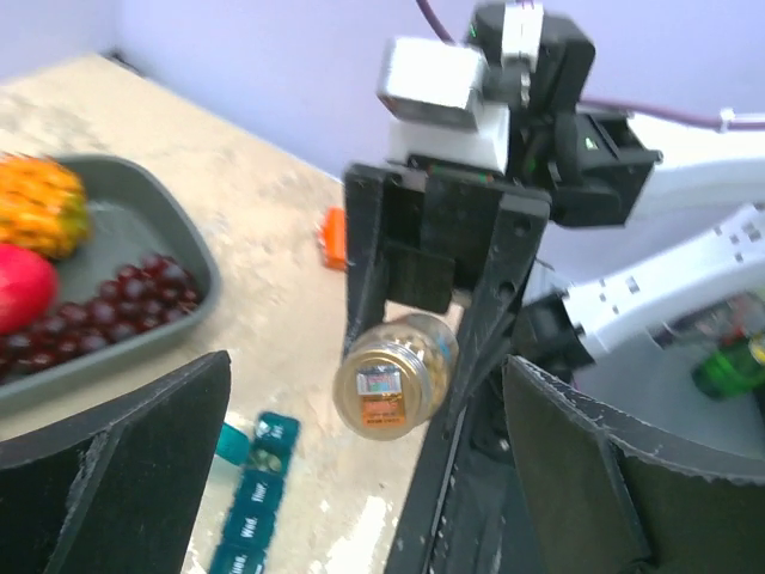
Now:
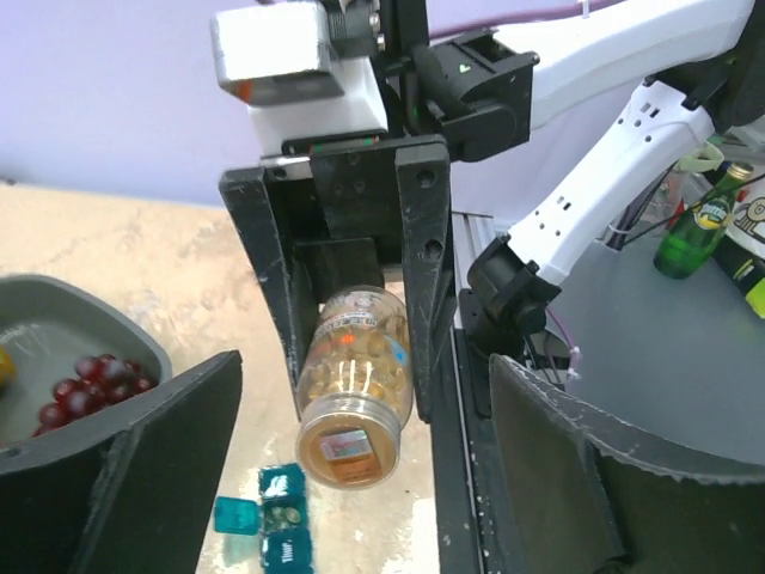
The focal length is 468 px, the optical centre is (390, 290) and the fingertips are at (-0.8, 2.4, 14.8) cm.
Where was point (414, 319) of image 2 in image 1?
[466, 344]
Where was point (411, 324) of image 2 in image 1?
[462, 347]
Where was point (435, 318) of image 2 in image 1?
[486, 351]
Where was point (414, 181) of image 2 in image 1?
[510, 226]
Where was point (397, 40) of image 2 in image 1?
[548, 101]
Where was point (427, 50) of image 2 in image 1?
[570, 120]
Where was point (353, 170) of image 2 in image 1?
[461, 198]
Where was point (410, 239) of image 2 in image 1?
[488, 274]
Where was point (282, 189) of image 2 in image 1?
[394, 193]
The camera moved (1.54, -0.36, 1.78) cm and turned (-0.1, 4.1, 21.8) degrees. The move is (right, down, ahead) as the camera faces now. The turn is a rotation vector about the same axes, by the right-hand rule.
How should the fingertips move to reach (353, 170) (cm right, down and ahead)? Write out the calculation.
In image 1: (461, 198)
Lens distortion: small
Corrected for the turn = (461, 198) rotated by (0.1, -4.1, -21.8) degrees = (389, 184)
Disparity in x = 389 − 353 = 36 px
Pixels from centre = 389 − 390 = -1 px
Depth = (focal length × move right − pixels from centre × move ahead) / disparity = (468 × 1.54 − (-1) × 1.78) / 36 = (720.72 − (-1.78)) / 36 = 722.5 / 36 = 20.1 cm
Right of the camera = (x − centre x) × depth / focal length = (353 − 390) × 20.1 / 468 = -1.6 cm
Down from the camera = (y − centre y) × depth / focal length = (170 − 290) × 20.1 / 468 = -5.2 cm
Offset = (right, down, depth) − fingertips = (-1.6, -5.2, 20.1) − (-0.8, 2.4, 14.8) = (-0.8, -7.6, 5.3) cm
Between the fingers? no
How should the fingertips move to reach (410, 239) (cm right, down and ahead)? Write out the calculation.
In image 1: (488, 274)
Lens distortion: small
Corrected for the turn = (488, 274) rotated by (0.1, -4.1, -21.8) degrees = (441, 245)
Disparity in x = 441 − 410 = 31 px
Pixels from centre = 441 − 390 = 51 px
Depth = (focal length × move right − pixels from centre × move ahead) / disparity = (468 × 1.54 − 51 × 1.78) / 31 = (720.72 − 90.78) / 31 = 629.94 / 31 = 20.3 cm
Right of the camera = (x − centre x) × depth / focal length = (410 − 390) × 20.3 / 468 = 0.9 cm
Down from the camera = (y − centre y) × depth / focal length = (239 − 290) × 20.3 / 468 = -2.2 cm
Offset = (right, down, depth) − fingertips = (0.9, -2.2, 20.3) − (-0.8, 2.4, 14.8) = (1.7, -4.6, 5.5) cm
Between the fingers? no
